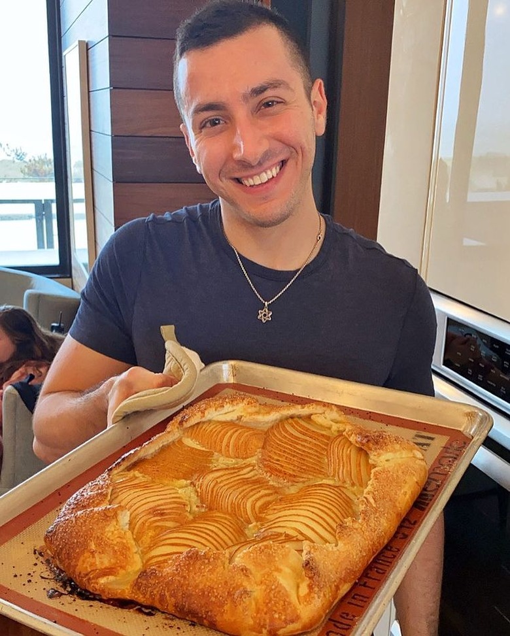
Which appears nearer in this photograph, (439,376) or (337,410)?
(337,410)

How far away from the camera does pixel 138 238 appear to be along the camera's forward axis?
4.92 ft

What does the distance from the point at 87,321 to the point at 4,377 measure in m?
1.88

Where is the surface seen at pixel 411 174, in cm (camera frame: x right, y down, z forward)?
(41, -37, 158)

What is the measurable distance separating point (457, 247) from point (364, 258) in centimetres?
21

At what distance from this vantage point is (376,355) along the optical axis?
1.38 metres

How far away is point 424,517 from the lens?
2.66 ft

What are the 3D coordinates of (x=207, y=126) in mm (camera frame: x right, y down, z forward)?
(-102, -414, 1319)

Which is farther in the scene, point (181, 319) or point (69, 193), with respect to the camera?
point (69, 193)

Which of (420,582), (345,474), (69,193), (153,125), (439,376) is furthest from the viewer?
(69,193)

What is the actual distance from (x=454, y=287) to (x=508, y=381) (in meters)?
0.28

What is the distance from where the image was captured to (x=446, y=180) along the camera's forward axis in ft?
4.77

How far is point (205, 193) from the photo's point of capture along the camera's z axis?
3.04 m

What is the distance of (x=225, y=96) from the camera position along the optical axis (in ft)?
4.10

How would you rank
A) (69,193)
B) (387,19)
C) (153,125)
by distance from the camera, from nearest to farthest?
(387,19) → (153,125) → (69,193)

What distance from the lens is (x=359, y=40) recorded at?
1988 millimetres

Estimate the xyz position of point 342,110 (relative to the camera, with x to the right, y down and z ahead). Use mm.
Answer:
(292, -687, 2025)

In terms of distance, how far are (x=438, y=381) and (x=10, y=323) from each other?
2.40m

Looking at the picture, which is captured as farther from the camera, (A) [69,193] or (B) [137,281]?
(A) [69,193]

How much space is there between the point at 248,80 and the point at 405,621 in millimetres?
1191

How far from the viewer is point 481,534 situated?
1.36m

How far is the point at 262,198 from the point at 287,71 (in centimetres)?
27

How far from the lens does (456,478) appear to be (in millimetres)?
904
